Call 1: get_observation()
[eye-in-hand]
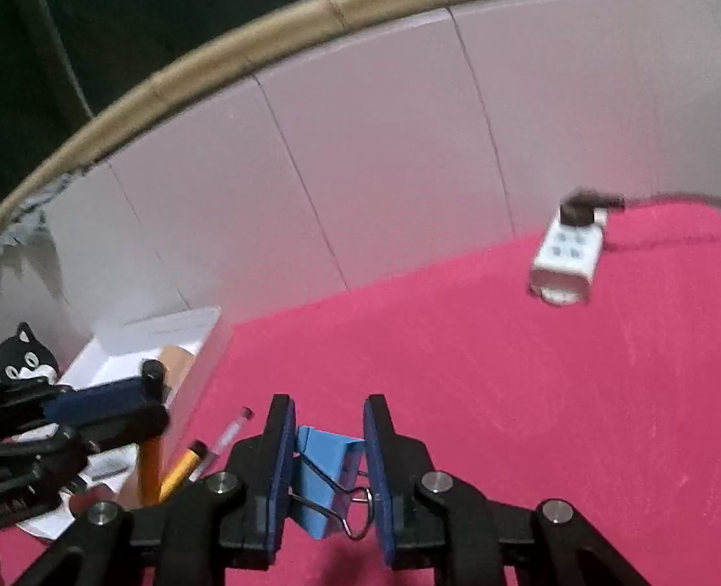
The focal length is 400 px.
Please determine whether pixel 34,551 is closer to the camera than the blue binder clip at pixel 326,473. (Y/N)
N
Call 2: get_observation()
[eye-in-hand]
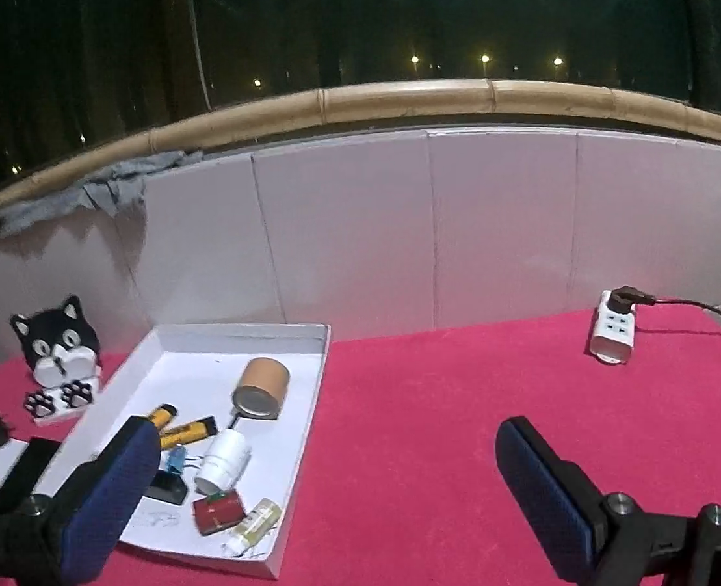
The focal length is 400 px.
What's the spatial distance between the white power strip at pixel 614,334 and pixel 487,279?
Approximately 177 mm.
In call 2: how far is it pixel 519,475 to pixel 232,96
Best guess: 581 mm.
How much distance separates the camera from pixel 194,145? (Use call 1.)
Pixel 194,145 sits about 364 mm away.
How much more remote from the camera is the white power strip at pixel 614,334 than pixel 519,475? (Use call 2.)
About 314 mm.
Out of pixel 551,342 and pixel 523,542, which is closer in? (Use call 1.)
I'd say pixel 523,542.
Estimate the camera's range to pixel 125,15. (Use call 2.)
Close to 399 mm.
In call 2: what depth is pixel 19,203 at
That's 407 mm.
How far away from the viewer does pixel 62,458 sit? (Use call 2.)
Pixel 62,458 sits about 296 mm away.
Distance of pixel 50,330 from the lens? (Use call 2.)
I'd say 422 mm.
